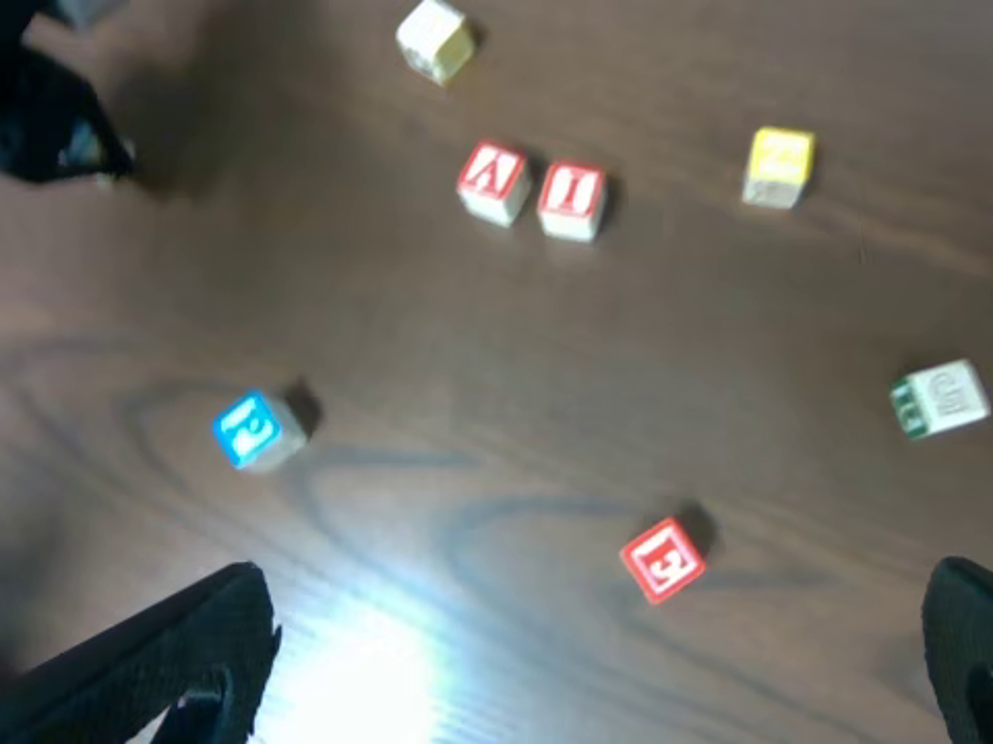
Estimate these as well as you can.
Input: From the viewpoint of someone looking out from the camera, is the green-lettered cube at (940, 401) on their right or left?
Output: Right
Input: Which way, leftward or rightward in the camera's view, must the white cube at (574, 199) be slid to knock into the green-lettered cube at (940, 401)?
Output: Rightward
Input: If this image were a map with north pointing down, which of the green-lettered cube at (940, 401) or the white cube at (574, 199) would lie further north?
Output: The green-lettered cube
